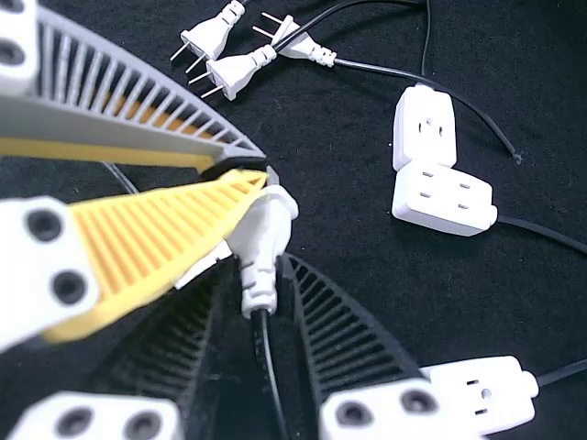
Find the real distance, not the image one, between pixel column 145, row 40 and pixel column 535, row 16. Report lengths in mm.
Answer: Around 272 mm.
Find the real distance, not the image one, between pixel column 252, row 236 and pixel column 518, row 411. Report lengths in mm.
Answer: Around 152 mm.
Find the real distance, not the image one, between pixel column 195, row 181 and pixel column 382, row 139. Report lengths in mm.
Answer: Around 112 mm.
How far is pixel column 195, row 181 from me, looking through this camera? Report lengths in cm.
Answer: It's roughly 22.1 cm from the lens.
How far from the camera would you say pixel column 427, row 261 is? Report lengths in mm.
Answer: Estimated at 223 mm.
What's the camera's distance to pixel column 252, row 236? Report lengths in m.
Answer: It's roughly 0.128 m from the lens.
